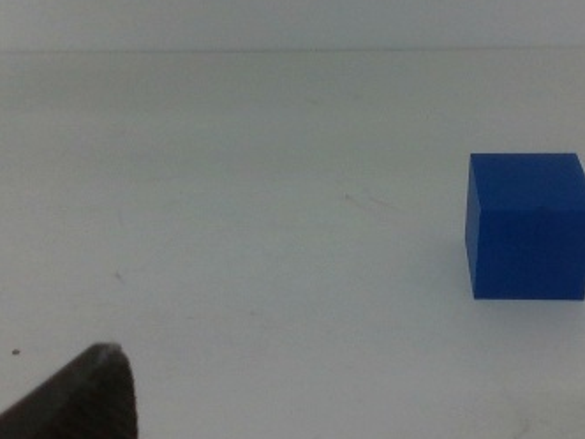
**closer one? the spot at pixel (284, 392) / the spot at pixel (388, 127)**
the spot at pixel (284, 392)

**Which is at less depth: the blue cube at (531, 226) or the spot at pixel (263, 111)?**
the blue cube at (531, 226)

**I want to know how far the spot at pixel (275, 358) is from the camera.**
352 mm

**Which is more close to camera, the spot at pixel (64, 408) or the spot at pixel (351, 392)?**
the spot at pixel (64, 408)

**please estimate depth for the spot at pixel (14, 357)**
363 mm

